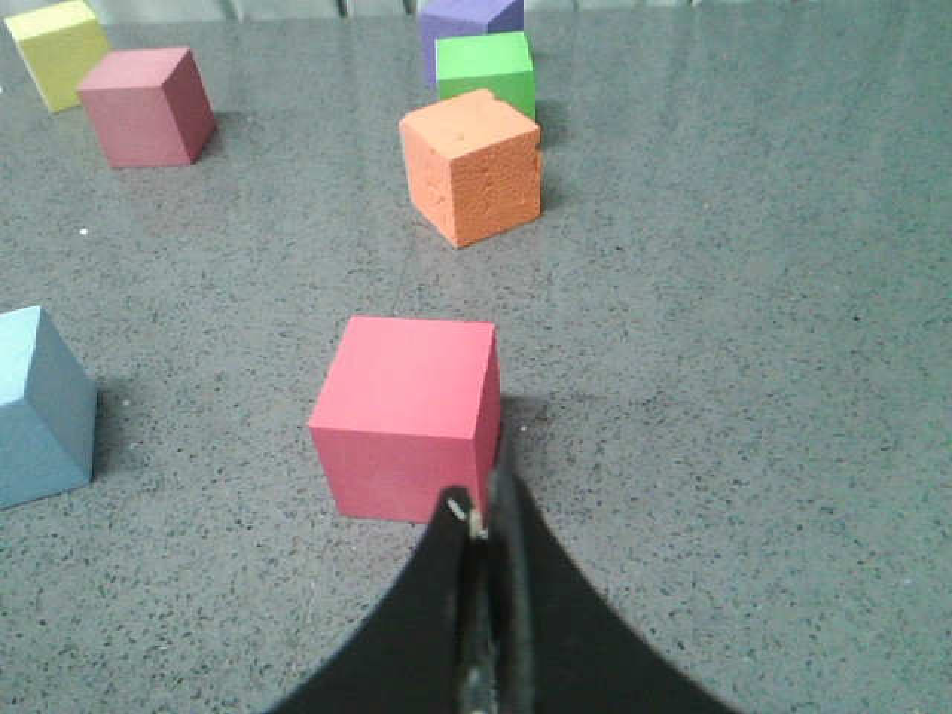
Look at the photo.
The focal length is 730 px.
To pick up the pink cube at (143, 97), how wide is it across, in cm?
8.3 cm.
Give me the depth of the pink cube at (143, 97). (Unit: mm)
492 mm.
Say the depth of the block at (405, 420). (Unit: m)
0.266 m.
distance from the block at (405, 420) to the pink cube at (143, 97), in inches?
13.9 in.
